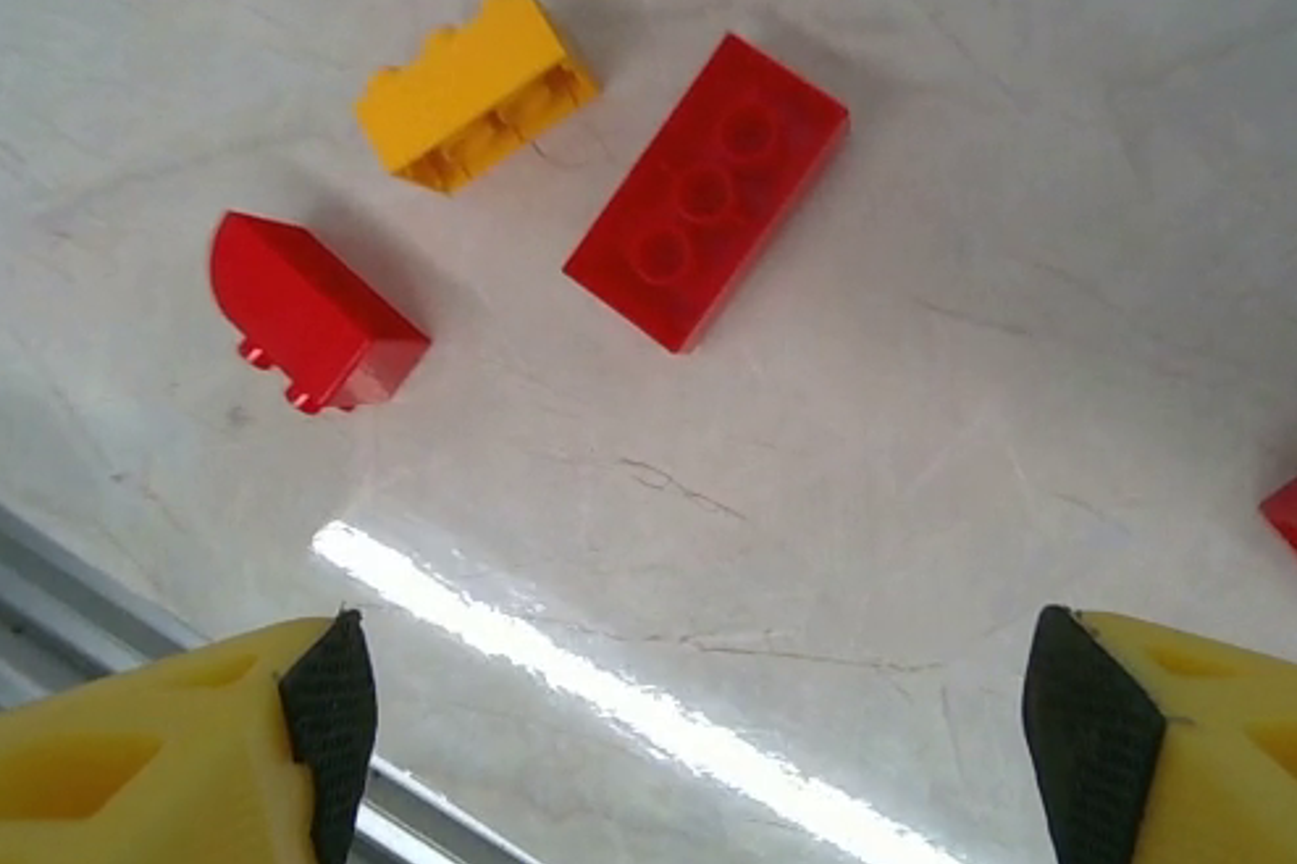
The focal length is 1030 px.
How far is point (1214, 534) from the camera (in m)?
0.217
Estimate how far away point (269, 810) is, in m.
0.073
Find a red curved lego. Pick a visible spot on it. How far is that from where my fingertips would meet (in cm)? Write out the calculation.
Where the fingertips would meet: at (697, 668), depth ≈ 9.3 cm
Red curved lego: at (311, 321), depth ≈ 22.7 cm
Forward = object depth - fingertip depth = 22.7 - 9.3 = 13.4 cm
Right of the fingertips ≈ -8.3 cm
Down from the fingertips ≈ -2.6 cm
Total distance = √(forward² + right² + down²) = √(13.4² + (-8.3)² + (-2.6)²) = 16.0 cm
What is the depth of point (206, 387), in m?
0.265
